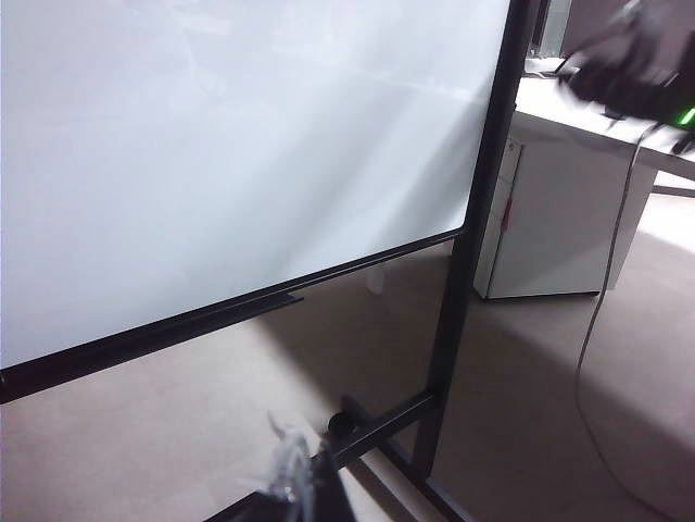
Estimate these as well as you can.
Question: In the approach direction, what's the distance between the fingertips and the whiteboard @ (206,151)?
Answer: 363 millimetres.

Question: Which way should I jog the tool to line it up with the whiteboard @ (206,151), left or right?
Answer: Left.

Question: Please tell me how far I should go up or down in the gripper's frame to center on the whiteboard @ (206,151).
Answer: 47 millimetres down.

